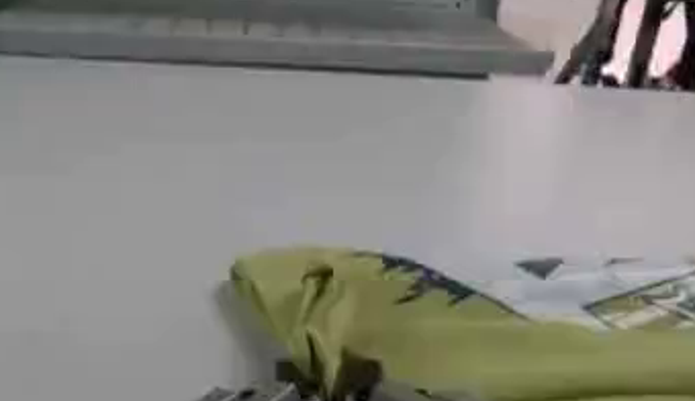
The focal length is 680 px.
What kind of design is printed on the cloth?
Jagged dark marks and white angular shapes
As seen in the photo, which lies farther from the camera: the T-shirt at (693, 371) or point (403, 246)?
Point (403, 246) sits farther back.
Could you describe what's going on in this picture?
A yellow-green piece of fabric, probably a shirt, lies on a smooth pale surface, with part of it bunched up near the gripper at the bottom edge. A grey ledge-like structure runs along the top left, and some dark, blurry shapes are visible in the top right corner.
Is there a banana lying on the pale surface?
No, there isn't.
